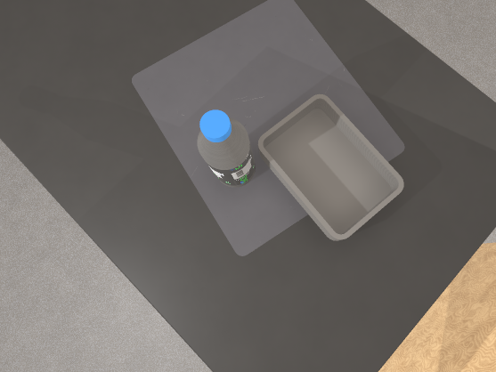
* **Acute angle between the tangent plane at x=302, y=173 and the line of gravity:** 90 deg
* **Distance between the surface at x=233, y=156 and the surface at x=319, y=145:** 179 millimeters
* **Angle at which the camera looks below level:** 78 deg
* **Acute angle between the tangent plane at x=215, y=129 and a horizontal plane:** 0 deg
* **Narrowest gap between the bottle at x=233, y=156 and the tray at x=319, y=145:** 11 millimeters
